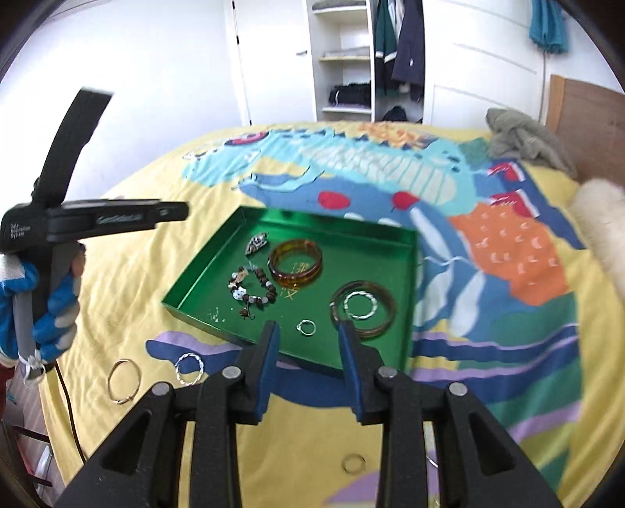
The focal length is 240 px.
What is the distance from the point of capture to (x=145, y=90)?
3.840ft

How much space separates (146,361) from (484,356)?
1.363 feet

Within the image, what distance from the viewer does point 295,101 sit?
187.1cm

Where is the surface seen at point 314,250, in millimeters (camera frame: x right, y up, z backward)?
(7, 18, -340)

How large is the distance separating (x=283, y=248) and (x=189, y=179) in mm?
452

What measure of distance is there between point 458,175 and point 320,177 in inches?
14.24

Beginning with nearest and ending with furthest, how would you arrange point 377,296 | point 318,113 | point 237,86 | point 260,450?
point 260,450 < point 377,296 < point 318,113 < point 237,86

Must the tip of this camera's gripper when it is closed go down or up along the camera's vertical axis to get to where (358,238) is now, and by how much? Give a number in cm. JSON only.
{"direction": "up", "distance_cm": 7.4}

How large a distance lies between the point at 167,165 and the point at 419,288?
973 millimetres

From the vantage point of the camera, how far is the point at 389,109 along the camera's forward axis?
4.493 ft

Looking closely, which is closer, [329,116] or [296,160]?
[296,160]

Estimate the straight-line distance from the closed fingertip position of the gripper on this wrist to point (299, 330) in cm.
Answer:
14.4

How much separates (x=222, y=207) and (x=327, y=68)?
4.988ft

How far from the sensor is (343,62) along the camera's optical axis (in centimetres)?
140.2

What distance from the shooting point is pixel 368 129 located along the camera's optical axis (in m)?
0.83

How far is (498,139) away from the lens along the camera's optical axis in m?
0.47

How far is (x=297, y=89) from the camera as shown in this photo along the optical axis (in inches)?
70.03

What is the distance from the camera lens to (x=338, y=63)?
1.36 m

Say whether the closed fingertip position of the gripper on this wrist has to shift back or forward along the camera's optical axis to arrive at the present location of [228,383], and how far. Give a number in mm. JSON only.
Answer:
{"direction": "back", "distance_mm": 58}

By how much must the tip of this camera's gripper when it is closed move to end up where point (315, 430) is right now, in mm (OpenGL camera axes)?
(5, -122, -59)

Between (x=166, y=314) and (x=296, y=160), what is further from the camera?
(x=296, y=160)

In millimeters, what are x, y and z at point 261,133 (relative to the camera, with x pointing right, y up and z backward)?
(-207, 559, -909)

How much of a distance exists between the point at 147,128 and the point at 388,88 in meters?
1.81

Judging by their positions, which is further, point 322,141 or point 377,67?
point 377,67

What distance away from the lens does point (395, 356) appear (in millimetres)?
231

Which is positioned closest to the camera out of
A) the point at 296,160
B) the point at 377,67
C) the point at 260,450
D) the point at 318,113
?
the point at 260,450

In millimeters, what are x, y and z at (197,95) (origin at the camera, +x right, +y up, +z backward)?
(-1036, 1545, -1630)
